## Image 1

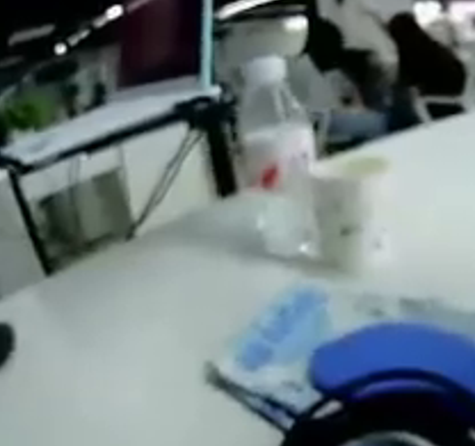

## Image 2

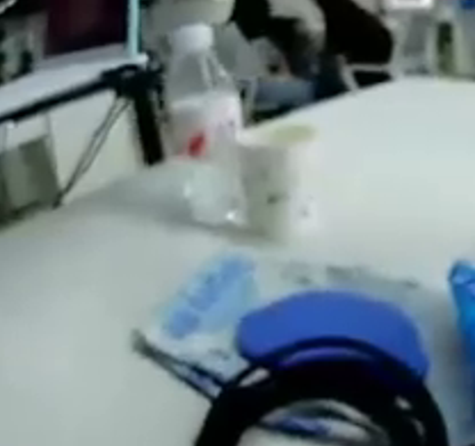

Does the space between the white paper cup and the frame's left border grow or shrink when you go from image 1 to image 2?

Shrink

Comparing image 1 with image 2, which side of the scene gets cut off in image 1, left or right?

Right

